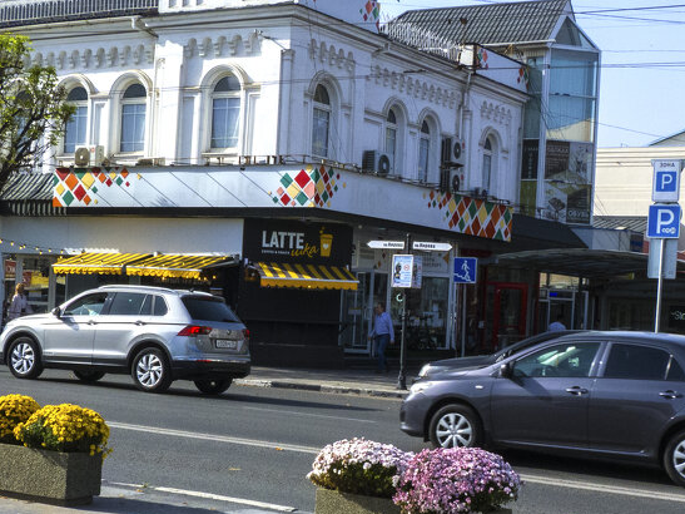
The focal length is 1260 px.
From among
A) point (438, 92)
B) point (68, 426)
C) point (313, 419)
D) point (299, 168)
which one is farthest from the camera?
point (438, 92)

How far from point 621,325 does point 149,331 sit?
24.4 m

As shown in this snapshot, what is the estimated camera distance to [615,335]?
1406 cm

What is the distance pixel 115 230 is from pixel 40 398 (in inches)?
659

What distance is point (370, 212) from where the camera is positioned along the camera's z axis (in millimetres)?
33116

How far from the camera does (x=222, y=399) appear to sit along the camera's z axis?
2097 cm

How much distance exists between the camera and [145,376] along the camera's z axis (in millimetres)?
20923

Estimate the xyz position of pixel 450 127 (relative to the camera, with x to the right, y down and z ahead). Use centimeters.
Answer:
(328, -394, 3918)

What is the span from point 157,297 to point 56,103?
49.1 feet

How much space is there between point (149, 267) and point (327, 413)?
520 inches

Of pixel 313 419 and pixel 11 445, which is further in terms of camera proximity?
pixel 313 419

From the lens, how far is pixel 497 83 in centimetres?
4126

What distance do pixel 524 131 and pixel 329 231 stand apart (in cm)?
1303

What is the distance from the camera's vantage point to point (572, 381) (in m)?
13.8

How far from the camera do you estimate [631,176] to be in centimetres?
7482

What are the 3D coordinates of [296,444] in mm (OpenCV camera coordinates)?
(-538, 2178, 14581)

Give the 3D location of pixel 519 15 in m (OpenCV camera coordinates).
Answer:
(6.22, -8.49, 45.77)

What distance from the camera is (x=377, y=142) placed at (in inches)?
1382

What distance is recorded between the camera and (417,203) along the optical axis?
35.5 meters

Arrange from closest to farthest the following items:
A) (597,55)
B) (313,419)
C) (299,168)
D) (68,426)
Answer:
(68,426) < (313,419) < (299,168) < (597,55)

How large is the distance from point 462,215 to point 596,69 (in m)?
10.4

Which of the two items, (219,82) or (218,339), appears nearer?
(218,339)
